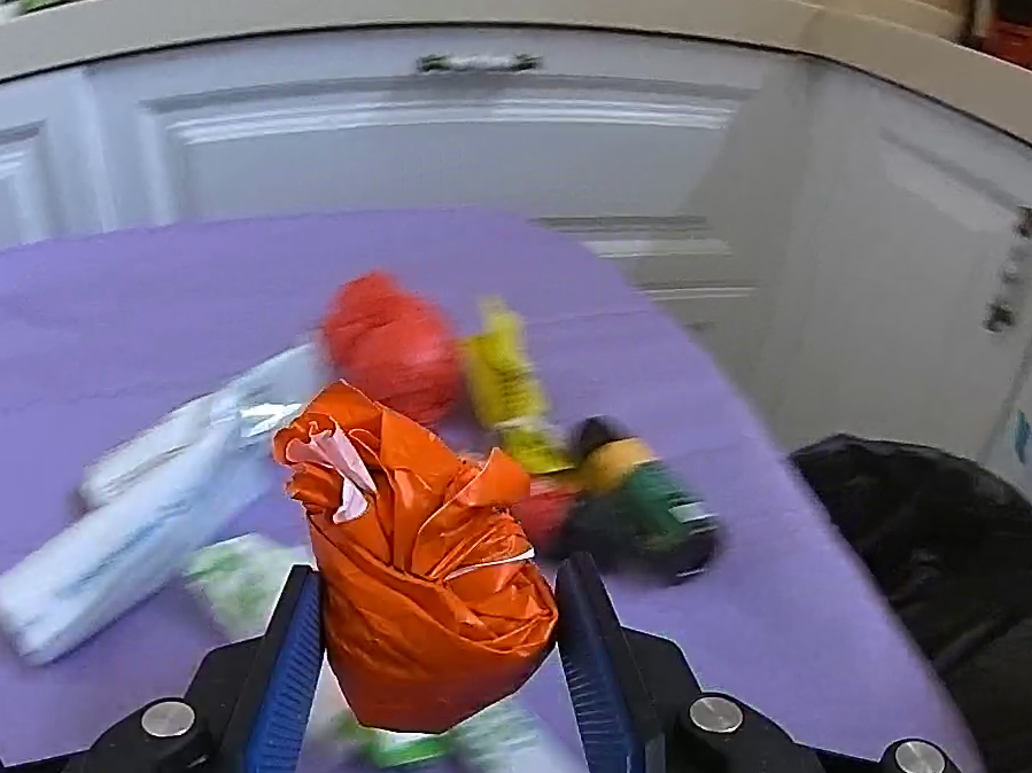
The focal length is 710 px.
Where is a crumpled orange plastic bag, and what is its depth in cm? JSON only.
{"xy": [424, 557], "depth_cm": 10.7}
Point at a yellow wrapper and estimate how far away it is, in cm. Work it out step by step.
Location: (510, 385)
Opposite edges: (473, 411), (540, 385)
Apparent span = sqrt((540 - 473)^2 + (411 - 385)^2) = 72 px
Real span ≈ 2.8 cm
Depth = focal length * real span / apparent span = 710 * 2.8 / 72 = 27.6 cm
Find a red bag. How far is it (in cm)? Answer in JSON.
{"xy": [389, 345], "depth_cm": 26.1}
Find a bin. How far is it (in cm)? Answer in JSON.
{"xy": [946, 557], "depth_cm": 37.0}
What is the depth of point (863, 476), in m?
0.386
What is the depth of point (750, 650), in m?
0.188
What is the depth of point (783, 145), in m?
0.730
